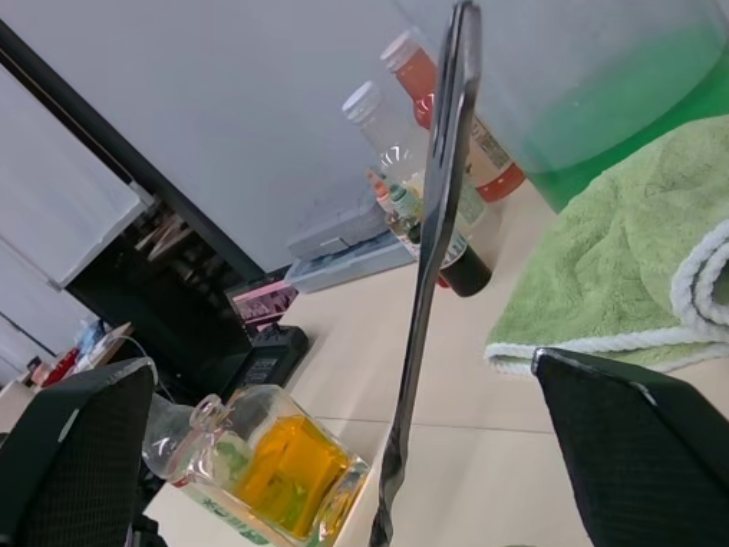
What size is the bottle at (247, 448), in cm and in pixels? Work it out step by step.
Physical span ≈ 14.8 cm
Endpoints: (190, 414), (348, 509)
Span in pixels = √((348 − 190)² + (509 − 414)²) = 184 px
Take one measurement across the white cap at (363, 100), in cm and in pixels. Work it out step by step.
Physical span ≈ 3.8 cm
Endpoints: (347, 117), (376, 88)
Span in pixels = √((376 − 347)² + (117 − 88)²) = 41 px
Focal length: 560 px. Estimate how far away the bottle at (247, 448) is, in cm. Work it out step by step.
Distance from the camera = focal length × physical span ÷ span in pixels = 560 × 14.8 ÷ 184 = 45.0 cm
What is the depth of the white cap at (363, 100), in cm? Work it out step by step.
Distance from the camera = focal length × physical span ÷ span in pixels = 560 × 3.8 ÷ 41 = 51.9 cm
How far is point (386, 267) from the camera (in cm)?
70.2
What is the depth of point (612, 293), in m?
0.362
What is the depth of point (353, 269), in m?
0.742
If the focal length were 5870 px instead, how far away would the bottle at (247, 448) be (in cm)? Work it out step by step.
Distance from the camera = focal length × physical span ÷ span in pixels = 5870 × 14.8 ÷ 184 = 472.2 cm
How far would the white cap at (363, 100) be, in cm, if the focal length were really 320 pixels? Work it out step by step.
Distance from the camera = focal length × physical span ÷ span in pixels = 320 × 3.8 ÷ 41 = 29.7 cm
